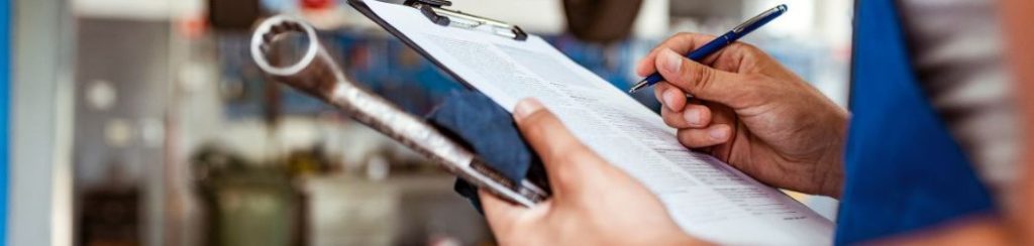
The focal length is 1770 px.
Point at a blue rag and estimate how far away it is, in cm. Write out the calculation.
Location: (487, 139)
Edge pixels: (444, 99), (547, 190)
Size in the image = √((547 − 444)² + (190 − 99)²) = 137 px
Physical size ≈ 9.0 cm
Depth = focal length × physical size ÷ size in the image = 1770 × 9.0 ÷ 137 = 116.3 cm
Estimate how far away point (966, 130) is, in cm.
99.9
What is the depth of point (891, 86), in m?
1.02
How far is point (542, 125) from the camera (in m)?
1.16
